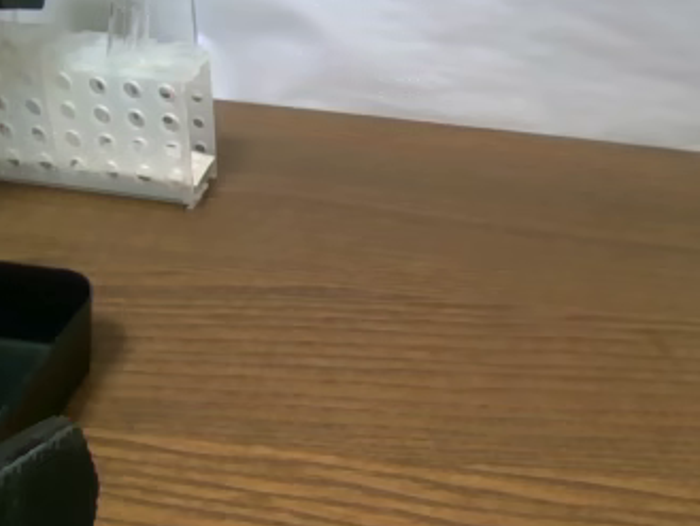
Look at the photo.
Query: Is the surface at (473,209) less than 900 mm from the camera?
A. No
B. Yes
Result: B.
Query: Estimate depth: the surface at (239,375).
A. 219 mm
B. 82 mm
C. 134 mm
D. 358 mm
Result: D.
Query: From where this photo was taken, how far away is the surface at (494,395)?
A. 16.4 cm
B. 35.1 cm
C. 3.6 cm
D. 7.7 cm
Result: B.
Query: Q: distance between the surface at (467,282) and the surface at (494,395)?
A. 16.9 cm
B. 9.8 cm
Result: B.
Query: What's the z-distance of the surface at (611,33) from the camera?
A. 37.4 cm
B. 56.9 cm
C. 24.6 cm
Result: B.
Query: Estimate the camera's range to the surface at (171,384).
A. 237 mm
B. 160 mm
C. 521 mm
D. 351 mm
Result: D.
